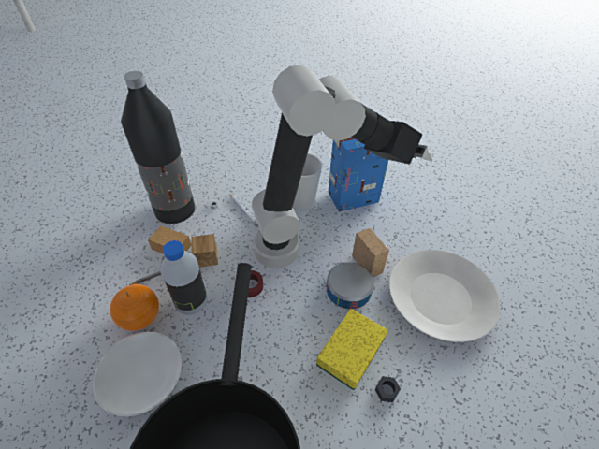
Please report the distance between the lens and the bottle @ (156, 152).
Answer: 70.2 centimeters
Which is nearer in depth, pixel (197, 58) or pixel (584, 231)?
Answer: Pixel (584, 231)
I want the depth gap: how far behind pixel (177, 330) is the box @ (355, 175)?
Answer: 13.2 centimeters
